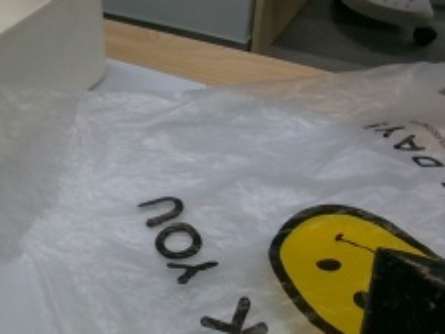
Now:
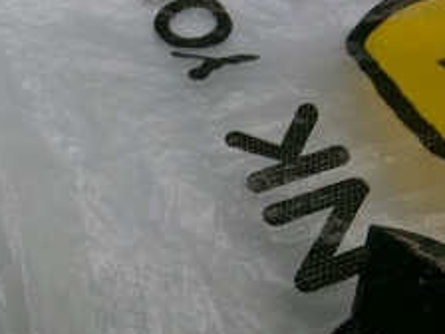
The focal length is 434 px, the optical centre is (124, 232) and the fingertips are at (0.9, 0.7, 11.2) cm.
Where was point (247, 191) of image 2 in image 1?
out of view
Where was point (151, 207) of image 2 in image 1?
out of view
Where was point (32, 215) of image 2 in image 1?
out of view
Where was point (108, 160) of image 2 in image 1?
out of view
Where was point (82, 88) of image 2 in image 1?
[117, 291]
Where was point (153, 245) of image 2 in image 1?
out of view
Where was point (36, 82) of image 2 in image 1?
[89, 288]
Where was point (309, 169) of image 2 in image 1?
out of view
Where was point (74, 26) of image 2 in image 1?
[108, 249]
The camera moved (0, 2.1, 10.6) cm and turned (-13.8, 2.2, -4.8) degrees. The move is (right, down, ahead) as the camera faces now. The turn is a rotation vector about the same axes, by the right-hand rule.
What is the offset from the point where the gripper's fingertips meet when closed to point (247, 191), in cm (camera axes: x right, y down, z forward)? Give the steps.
In image 1: out of view, so can't triangulate
Estimated depth ≈ 12.6 cm
Right of the camera = (x − centre x) × depth ÷ focal length = (247 − 124) × 12.6 ÷ 434 = 3.6 cm
Down from the camera = (y − centre y) × depth ÷ focal length = (191 − 232) × 12.6 ÷ 434 = -1.2 cm
Offset = (right, down, depth) − fingertips = (3.6, -1.2, 12.6) − (0.9, 0.7, 11.2) = (2.7, -1.9, 1.4) cm
Between the fingers? no
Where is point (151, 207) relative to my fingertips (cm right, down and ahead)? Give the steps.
In image 1: out of view, so can't triangulate
Estimated depth ≈ 12.5 cm
Right of the camera = (x − centre x) × depth ÷ focal length = (151 − 124) × 12.5 ÷ 434 = 0.8 cm
Down from the camera = (y − centre y) × depth ÷ focal length = (207 − 232) × 12.5 ÷ 434 = -0.7 cm
Offset = (right, down, depth) − fingertips = (0.8, -0.7, 12.5) − (0.9, 0.7, 11.2) = (-0.1, -1.4, 1.3) cm
Between the fingers? no
